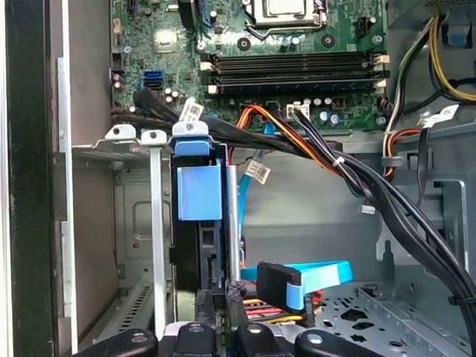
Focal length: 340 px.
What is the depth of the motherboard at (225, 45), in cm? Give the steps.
True size ≈ 24.3 cm
Edges: (112, 45), (385, 45)
Apparent size = 385 − 112 = 273 px
Depth = focal length × true size ÷ apparent size = 340 × 24.3 ÷ 273 = 30.3 cm
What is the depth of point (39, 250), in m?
0.152
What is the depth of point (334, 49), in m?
0.303
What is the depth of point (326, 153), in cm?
24.9
